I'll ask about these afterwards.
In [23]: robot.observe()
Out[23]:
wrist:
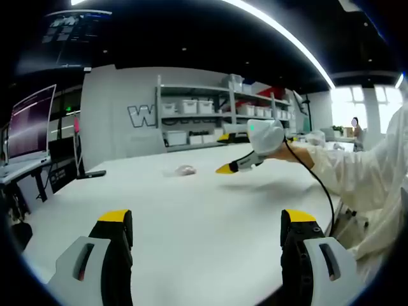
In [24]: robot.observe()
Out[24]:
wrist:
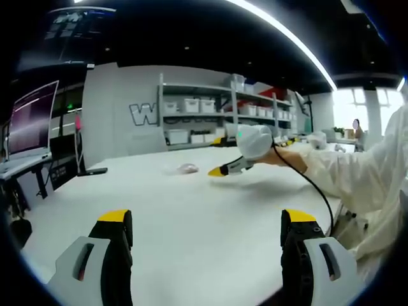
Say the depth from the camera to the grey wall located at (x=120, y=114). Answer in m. Around 2.29 m
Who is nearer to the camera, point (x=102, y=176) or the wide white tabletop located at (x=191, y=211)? The wide white tabletop located at (x=191, y=211)
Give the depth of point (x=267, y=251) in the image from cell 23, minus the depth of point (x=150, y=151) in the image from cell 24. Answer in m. -1.24 m
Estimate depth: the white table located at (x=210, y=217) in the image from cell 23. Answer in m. Around 0.22 m
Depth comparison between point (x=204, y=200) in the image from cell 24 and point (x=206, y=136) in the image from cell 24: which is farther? Point (x=206, y=136) in the image from cell 24
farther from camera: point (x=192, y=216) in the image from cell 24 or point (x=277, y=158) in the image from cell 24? Point (x=277, y=158) in the image from cell 24
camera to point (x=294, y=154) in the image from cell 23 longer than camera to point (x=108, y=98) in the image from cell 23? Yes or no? No
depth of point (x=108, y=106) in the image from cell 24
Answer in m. Around 2.11 m
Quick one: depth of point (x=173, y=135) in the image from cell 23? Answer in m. Around 2.49 m
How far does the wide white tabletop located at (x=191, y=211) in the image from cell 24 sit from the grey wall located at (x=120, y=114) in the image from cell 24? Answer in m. Around 2.83 m
